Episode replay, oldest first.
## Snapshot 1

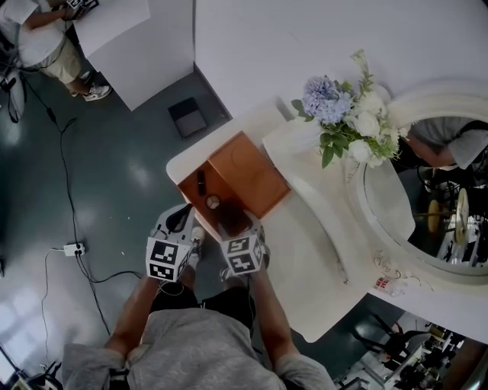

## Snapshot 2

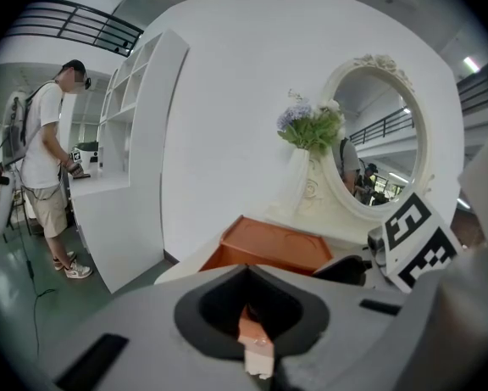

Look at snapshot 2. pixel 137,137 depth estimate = 621 mm
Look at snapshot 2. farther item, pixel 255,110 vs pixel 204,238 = pixel 204,238
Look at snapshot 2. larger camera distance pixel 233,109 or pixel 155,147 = pixel 155,147
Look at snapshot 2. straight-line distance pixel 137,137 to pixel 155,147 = 144 mm
